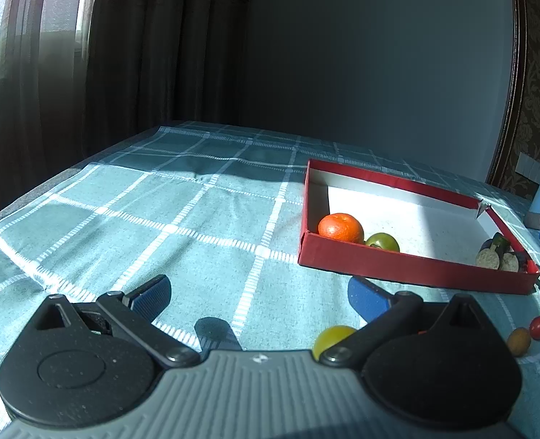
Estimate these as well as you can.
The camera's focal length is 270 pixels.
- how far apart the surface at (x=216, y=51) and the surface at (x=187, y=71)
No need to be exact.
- The distance is about 25 cm.
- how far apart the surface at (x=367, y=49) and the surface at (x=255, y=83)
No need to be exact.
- The distance is about 57 cm.
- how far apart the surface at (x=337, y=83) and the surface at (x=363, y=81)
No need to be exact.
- The distance is about 12 cm.
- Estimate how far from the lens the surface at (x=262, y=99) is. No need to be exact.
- 123 cm.
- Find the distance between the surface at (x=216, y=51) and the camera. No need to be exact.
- It's about 98 cm away.
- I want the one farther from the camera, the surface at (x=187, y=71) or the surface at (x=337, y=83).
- The surface at (x=337, y=83) is deeper.
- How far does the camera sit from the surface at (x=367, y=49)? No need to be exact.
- 94 cm or so.
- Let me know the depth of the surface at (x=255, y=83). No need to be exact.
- 120 cm.
